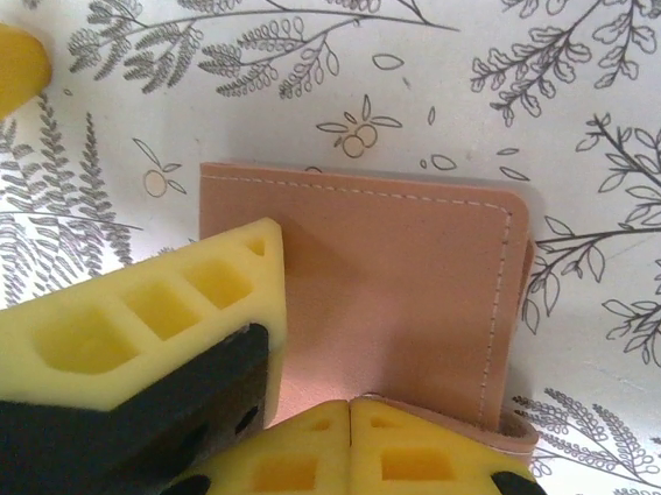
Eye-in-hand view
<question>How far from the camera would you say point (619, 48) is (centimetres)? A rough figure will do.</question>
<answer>It's 7 cm away.</answer>
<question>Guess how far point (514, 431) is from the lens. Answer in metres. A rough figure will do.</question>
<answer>0.10 m from the camera.</answer>
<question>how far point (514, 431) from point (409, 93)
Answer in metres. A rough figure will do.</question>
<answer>0.08 m or so.</answer>
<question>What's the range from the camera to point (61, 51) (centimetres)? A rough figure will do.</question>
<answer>14 cm, roughly.</answer>
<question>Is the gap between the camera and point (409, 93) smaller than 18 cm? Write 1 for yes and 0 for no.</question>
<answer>1</answer>
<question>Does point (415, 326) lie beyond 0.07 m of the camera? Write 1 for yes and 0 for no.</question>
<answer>1</answer>
